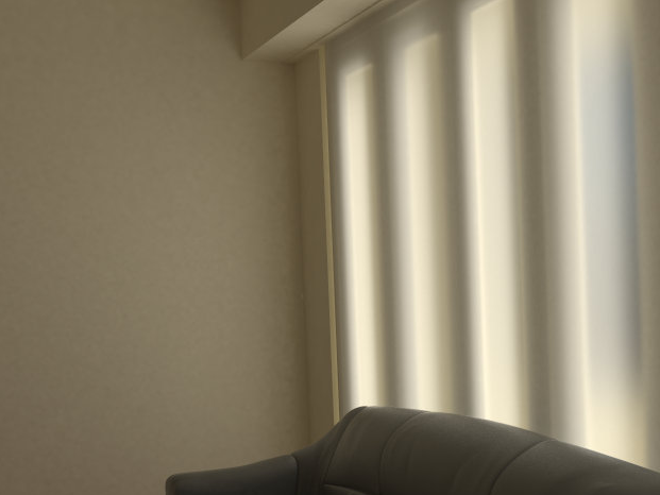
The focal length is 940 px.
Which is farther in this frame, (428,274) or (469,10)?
(428,274)

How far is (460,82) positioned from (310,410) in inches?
86.7

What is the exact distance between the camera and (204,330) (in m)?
4.92

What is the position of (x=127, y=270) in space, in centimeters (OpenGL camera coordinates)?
(-104, -12, -478)

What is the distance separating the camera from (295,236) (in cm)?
516

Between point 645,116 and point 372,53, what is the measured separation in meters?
1.78

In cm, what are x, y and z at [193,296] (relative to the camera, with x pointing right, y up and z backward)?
(-71, -26, -491)

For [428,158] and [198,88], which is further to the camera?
[198,88]

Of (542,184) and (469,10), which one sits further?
(469,10)

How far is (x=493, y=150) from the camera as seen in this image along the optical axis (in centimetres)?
342

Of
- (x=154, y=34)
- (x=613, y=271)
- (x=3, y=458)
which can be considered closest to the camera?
(x=613, y=271)

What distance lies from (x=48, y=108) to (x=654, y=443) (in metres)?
3.28

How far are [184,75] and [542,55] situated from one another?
233 cm

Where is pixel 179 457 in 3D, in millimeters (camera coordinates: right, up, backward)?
(-786, -1093, -4836)

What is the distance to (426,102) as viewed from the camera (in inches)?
152

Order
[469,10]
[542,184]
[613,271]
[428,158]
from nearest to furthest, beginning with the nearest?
[613,271], [542,184], [469,10], [428,158]

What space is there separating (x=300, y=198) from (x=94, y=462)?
1.77m

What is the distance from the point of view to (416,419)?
340 cm

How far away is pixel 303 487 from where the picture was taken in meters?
3.87

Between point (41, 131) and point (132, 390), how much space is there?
53.9 inches

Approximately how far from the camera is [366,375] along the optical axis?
14.5 ft

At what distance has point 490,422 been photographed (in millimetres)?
3087

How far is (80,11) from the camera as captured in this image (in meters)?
4.75
